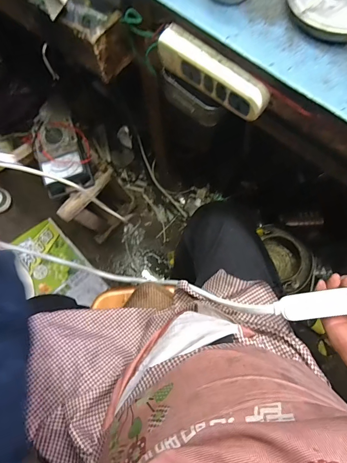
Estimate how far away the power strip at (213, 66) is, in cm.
44.6
